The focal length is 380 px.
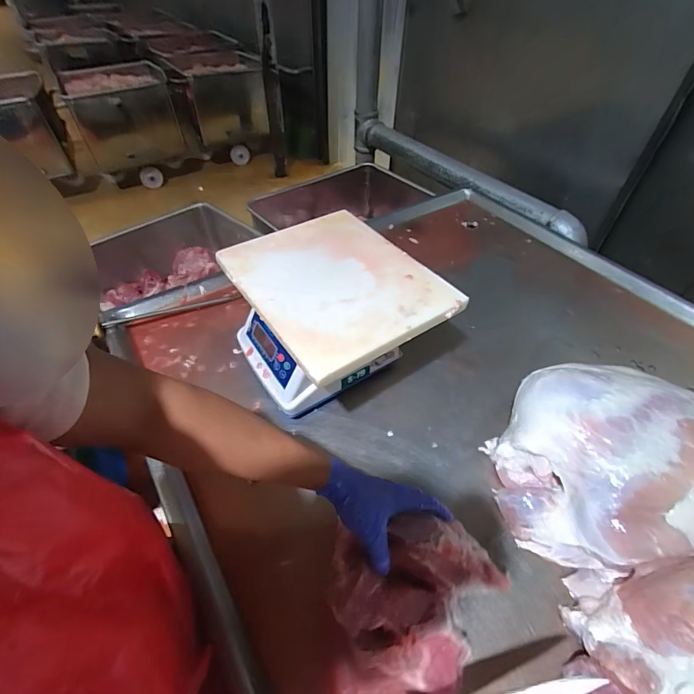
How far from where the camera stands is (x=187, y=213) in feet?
5.075

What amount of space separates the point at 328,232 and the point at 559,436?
55.7 cm

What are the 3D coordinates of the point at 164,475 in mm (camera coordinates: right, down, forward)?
(-286, 202, 596)

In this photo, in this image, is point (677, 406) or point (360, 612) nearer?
point (360, 612)

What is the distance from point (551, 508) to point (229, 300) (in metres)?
0.754

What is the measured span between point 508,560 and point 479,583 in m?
0.115

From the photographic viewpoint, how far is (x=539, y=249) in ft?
3.522

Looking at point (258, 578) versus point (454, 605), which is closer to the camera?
point (454, 605)

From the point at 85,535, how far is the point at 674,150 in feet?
6.506

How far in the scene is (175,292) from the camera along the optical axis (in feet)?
2.967

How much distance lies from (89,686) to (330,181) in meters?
1.787

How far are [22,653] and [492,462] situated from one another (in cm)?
59.7

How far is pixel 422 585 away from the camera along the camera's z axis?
0.453 meters

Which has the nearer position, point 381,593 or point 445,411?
point 381,593

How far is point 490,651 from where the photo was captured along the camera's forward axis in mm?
472

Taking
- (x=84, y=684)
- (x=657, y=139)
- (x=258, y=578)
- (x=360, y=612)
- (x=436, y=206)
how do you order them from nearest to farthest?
(x=84, y=684), (x=360, y=612), (x=258, y=578), (x=436, y=206), (x=657, y=139)

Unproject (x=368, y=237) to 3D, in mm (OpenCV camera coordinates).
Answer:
(43, -223, 775)

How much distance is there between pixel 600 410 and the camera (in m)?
0.560

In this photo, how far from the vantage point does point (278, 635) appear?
0.674 metres

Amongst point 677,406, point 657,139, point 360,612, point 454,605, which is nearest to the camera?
point 360,612

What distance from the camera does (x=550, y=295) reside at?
0.938 meters

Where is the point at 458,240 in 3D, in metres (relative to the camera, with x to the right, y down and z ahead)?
(0.320, -0.305, 1.093)

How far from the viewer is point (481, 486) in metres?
0.607
